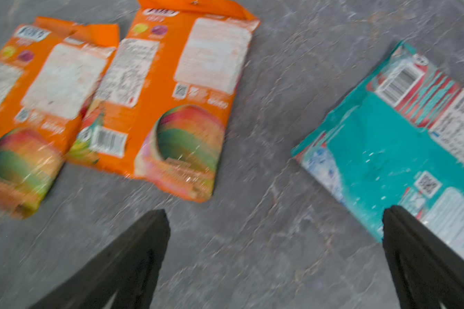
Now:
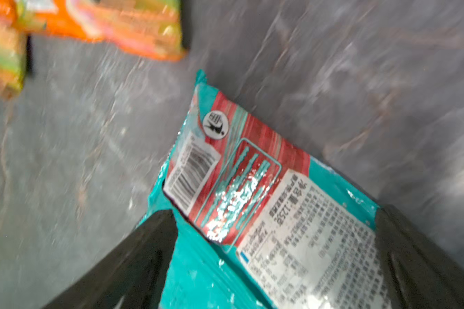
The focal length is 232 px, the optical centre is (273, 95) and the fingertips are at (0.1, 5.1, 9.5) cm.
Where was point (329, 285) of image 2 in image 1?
out of view
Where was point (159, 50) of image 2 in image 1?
[192, 193]
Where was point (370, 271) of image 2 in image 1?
out of view
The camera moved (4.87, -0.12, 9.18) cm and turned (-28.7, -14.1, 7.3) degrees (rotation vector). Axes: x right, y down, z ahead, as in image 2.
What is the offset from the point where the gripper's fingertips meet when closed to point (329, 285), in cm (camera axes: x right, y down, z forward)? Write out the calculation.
Same point in image 1: out of view, so can't triangulate
Estimated depth ≈ 8.8 cm
Right of the camera ≈ 2.1 cm
Down from the camera ≈ 6.7 cm
From the fingertips = (right, down, depth) - fingertips = (2.1, 6.7, 8.8) - (0.1, 5.1, 9.5) = (2.0, 1.6, -0.7) cm
If I closed now, would that point be between the fingertips? maybe
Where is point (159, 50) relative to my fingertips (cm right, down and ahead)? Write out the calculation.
Same point in image 1: (192, 193)
Lens distortion: small
Without the rotation = (192, 193) rotated by (28.7, 14.1, -7.3) degrees = (261, 74)
Disparity in x = 261 - 159 = 102 px
Pixels from centre = 261 - 273 = -12 px
Depth = (focal length · move right - pixels from centre · move ahead) / disparity = (232 · 4.87 - (-12) · 9.18) / 102 = (1129.84 - (-110.16)) / 102 = 1240 / 102 = 12.2 cm
Right of the camera ≈ -6.0 cm
Down from the camera ≈ -2.2 cm
From the fingertips = (right, down, depth) - fingertips = (-6.0, -2.2, 12.2) - (0.1, 5.1, 9.5) = (-6.1, -7.3, 2.7) cm
If I closed now, would that point be between the fingertips? no
